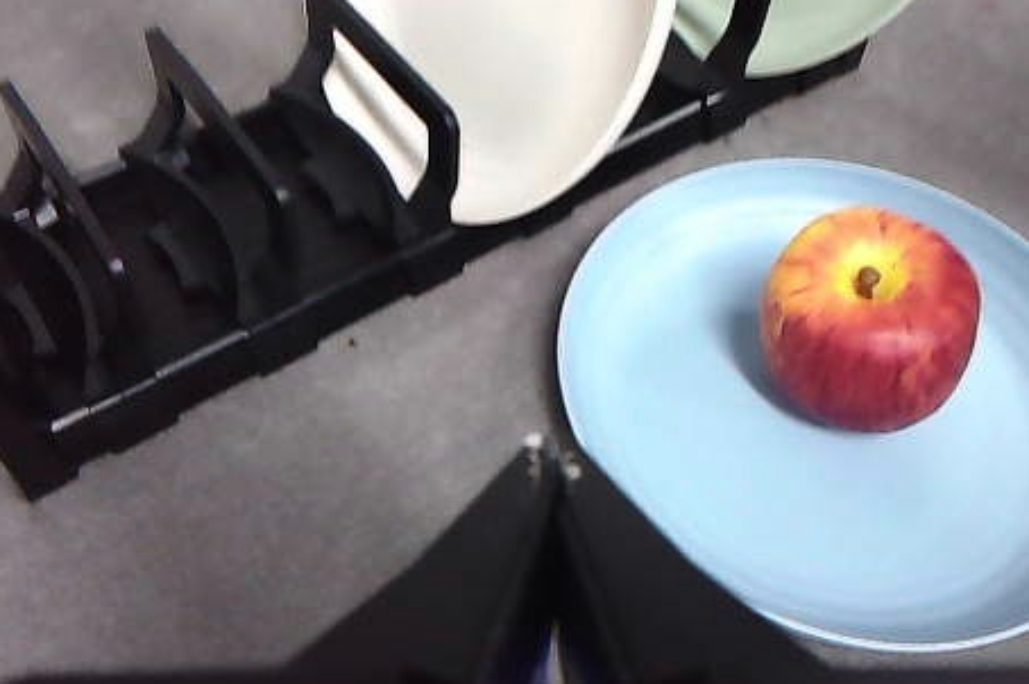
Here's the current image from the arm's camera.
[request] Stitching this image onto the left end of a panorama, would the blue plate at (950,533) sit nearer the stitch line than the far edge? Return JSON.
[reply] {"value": "yes"}
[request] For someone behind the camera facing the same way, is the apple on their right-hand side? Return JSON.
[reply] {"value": "yes"}
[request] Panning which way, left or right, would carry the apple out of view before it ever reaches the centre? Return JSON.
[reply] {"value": "left"}
